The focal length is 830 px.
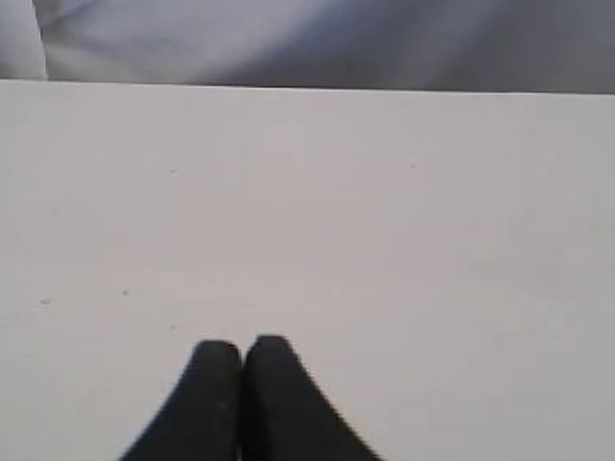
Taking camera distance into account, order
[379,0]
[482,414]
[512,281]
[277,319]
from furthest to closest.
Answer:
[379,0] → [512,281] → [277,319] → [482,414]

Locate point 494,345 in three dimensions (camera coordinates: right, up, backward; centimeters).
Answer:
(9.1, -5.6, -42.3)

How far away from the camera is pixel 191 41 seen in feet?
2.918

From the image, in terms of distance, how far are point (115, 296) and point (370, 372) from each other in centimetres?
14.2

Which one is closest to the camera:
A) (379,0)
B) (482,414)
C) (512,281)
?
(482,414)

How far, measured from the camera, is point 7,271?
1.487 feet

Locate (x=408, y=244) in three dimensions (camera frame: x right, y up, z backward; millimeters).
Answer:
(58, -8, -494)

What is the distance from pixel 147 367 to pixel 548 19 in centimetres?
63.3

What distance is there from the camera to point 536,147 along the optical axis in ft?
1.976

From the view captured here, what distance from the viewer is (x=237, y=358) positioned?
109mm

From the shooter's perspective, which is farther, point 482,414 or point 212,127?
point 212,127

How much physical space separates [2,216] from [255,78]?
45.1 cm

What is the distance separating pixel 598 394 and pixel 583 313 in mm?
60

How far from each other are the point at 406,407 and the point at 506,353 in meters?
0.065

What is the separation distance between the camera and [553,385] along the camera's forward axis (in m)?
0.401

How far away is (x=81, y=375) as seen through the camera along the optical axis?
38.8 centimetres

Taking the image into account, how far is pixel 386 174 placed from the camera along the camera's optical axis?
0.562 meters

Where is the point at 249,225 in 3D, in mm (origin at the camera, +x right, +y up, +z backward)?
(-35, 3, -504)

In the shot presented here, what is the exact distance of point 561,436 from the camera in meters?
0.375

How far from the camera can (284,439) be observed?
87 millimetres

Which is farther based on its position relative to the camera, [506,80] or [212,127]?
[506,80]

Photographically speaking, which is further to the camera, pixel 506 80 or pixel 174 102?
pixel 506 80

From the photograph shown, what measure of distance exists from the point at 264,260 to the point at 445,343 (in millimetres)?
112
